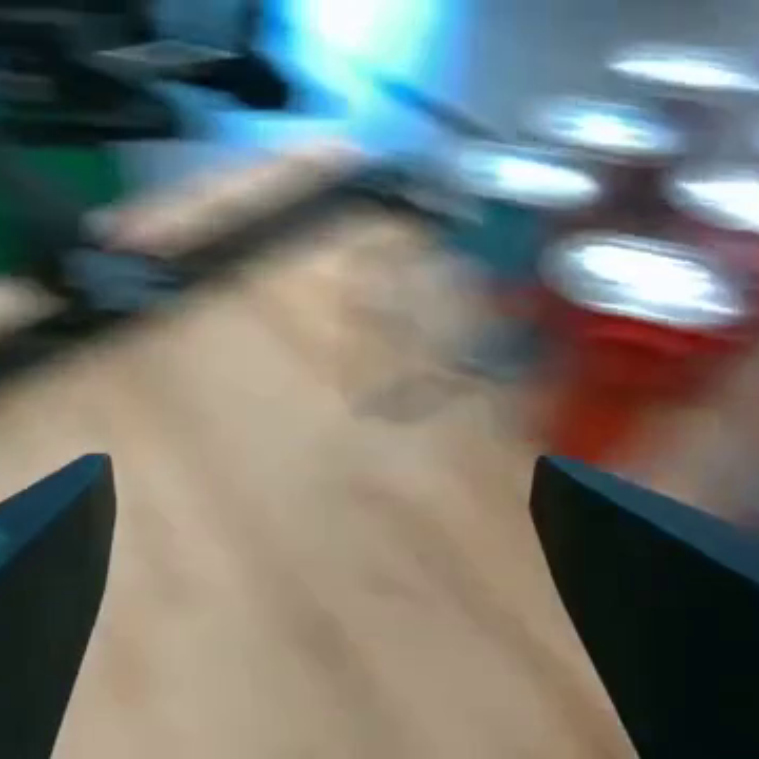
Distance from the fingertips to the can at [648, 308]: 23.6 centimetres.
